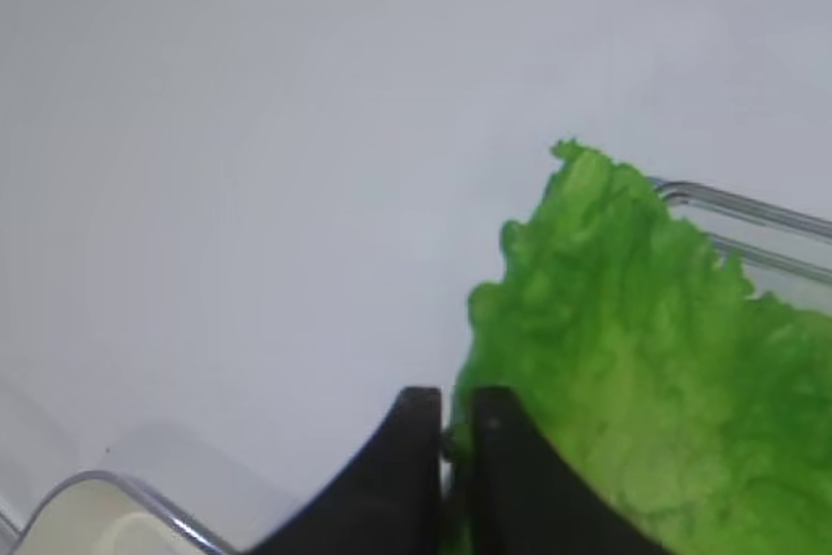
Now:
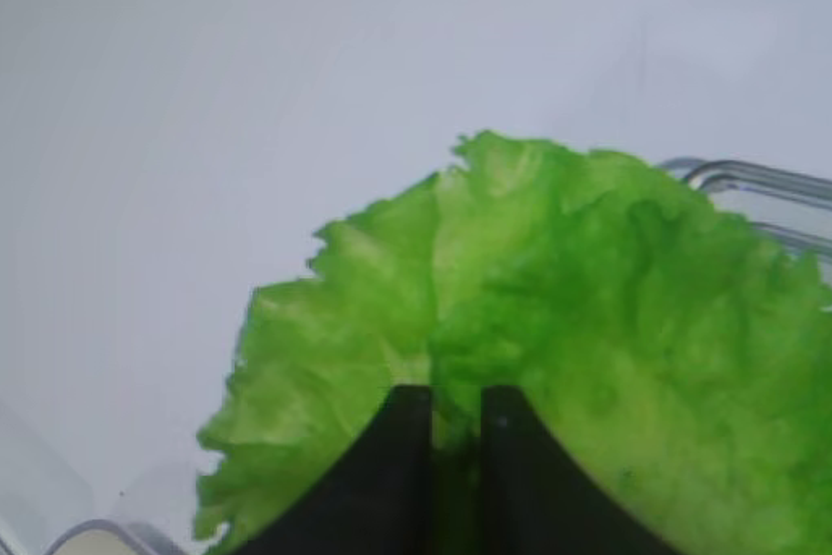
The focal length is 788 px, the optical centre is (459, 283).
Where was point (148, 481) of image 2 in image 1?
[135, 438]
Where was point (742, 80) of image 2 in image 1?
[692, 106]
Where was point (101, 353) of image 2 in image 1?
[85, 319]
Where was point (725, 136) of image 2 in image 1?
[677, 154]
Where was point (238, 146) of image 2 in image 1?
[226, 130]
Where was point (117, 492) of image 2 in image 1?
[104, 448]
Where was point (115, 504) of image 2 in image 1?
[102, 459]
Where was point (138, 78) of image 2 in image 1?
[121, 57]
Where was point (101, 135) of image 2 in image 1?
[82, 109]
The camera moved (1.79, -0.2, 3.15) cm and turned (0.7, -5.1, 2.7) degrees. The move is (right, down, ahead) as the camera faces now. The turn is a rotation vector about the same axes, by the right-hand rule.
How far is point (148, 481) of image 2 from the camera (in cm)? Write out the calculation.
In image 1: (135, 438)
Lens distortion: small
Without the rotation = (135, 438) rotated by (-0.7, 5.1, -2.7) degrees = (221, 456)
Parallax in x = 221 - 148 = 73 px
Pixels from centre = 221 - 459 = -238 px
Depth = (focal length * move right - pixels from centre * move ahead) / parallax = (788 * 1.79 - (-238) * 3.15) / 73 = (1410.52 - (-749.7)) / 73 = 2160.22 / 73 = 29.6 cm
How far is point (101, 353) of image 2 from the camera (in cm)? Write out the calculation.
In image 1: (85, 319)
Lens distortion: small
Without the rotation = (85, 319) rotated by (-0.7, 5.1, -2.7) degrees = (170, 342)
Parallax in x = 170 - 101 = 69 px
Pixels from centre = 170 - 459 = -289 px
Depth = (focal length * move right - pixels from centre * move ahead) / parallax = (788 * 1.79 - (-289) * 3.15) / 69 = (1410.52 - (-910.35)) / 69 = 2320.87 / 69 = 33.6 cm
